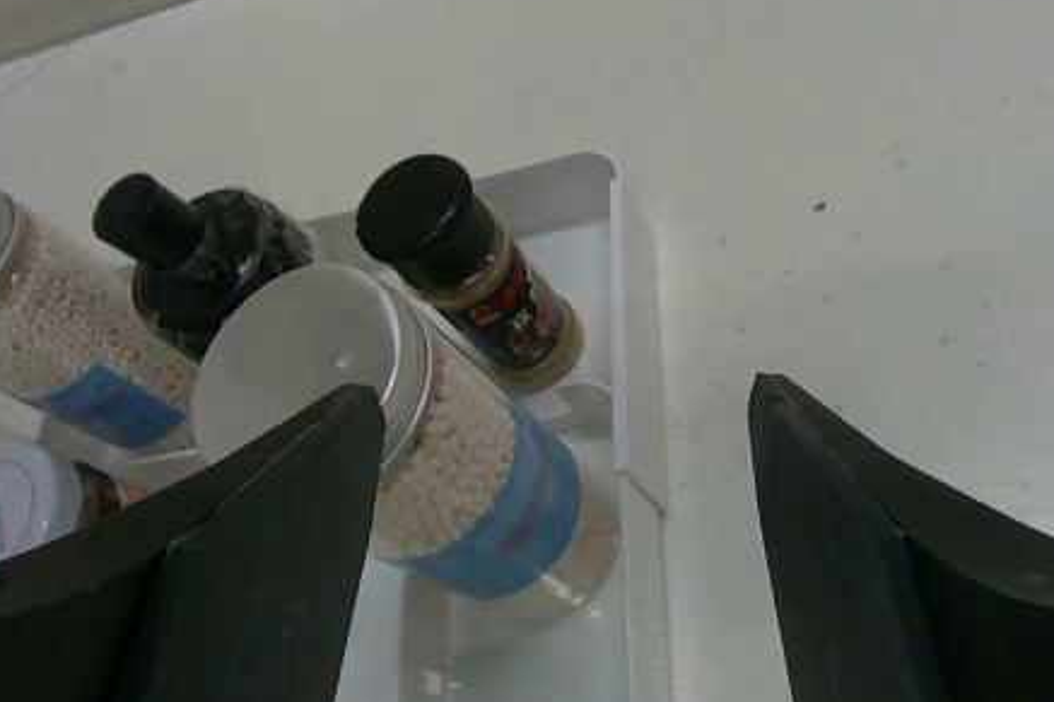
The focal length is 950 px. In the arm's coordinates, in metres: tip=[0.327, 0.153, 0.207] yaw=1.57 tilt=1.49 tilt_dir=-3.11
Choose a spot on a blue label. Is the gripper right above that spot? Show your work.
Blue label: at (519, 541)
Spot straight below the gripper: (799, 664)
Offset right in the picture ~ -0.062 m
Offset up in the picture ~ 0.024 m
Picture right, in the arm's axes = (cos(yaw), sin(yaw)) = (cos(1.57), sin(1.57)) = (0.001, 1.000)
Picture up, in the arm's axes = (-sin(yaw), cos(yaw)) = (-1.000, 0.001)
Move = offset right * picture right + offset up * picture up = -0.062 * (0.001, 1.000) + 0.024 * (-1.000, 0.001) = (-0.024, -0.062) m
Goal = tip + move = (0.327, 0.153) + (-0.024, -0.062) = (0.303, 0.091) m
Length of the move = sqrt((-0.024)**2 + (-0.062)**2) = 0.066 m
Lined up (within 0.02 m)? 0.066 >= 0.02, so no
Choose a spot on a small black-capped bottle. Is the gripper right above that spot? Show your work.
Small black-capped bottle: at (423, 220)
Spot straight below the gripper: (799, 664)
Offset right in the picture ~ -0.080 m
Offset up in the picture ~ 0.115 m
Picture right, in the arm's axes = (cos(yaw), sin(yaw)) = (cos(1.57), sin(1.57)) = (0.001, 1.000)
Picture up, in the arm's axes = (-sin(yaw), cos(yaw)) = (-1.000, 0.001)
Move = offset right * picture right + offset up * picture up = -0.080 * (0.001, 1.000) + 0.115 * (-1.000, 0.001) = (-0.115, -0.080) m
Goal = tip + move = (0.327, 0.153) + (-0.115, -0.080) = (0.212, 0.073) m
Length of the move = sqrt((-0.115)**2 + (-0.080)**2) = 0.140 m
Lined up (within 0.02 m)? 0.140 >= 0.02, so no
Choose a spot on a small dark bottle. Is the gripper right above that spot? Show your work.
Small dark bottle: at (208, 252)
Spot straight below the gripper: (799, 664)
Offset right in the picture ~ -0.152 m
Offset up in the picture ~ 0.114 m
Picture right, in the arm's axes = (cos(yaw), sin(yaw)) = (cos(1.57), sin(1.57)) = (0.001, 1.000)
Picture up, in the arm's axes = (-sin(yaw), cos(yaw)) = (-1.000, 0.001)
Move = offset right * picture right + offset up * picture up = -0.152 * (0.001, 1.000) + 0.114 * (-1.000, 0.001) = (-0.114, -0.152) m
Goal = tip + move = (0.327, 0.153) + (-0.114, -0.152) = (0.213, 0.001) m
Length of the move = sqrt((-0.114)**2 + (-0.152)**2) = 0.190 m
Lined up (within 0.02 m)? 0.190 >= 0.02, so no
